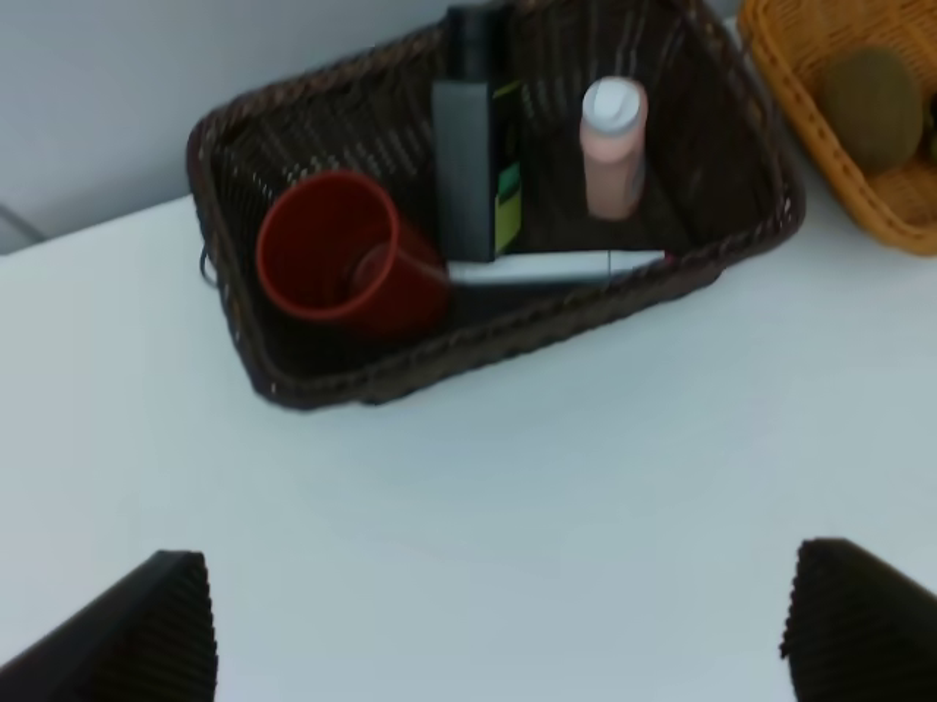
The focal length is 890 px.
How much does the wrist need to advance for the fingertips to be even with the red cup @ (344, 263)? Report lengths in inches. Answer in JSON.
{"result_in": 15.9}
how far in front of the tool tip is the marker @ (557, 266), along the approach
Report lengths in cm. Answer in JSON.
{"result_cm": 39.7}
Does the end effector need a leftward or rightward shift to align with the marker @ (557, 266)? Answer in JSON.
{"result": "right"}
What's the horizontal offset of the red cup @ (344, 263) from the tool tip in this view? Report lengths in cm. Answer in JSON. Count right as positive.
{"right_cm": -8.0}
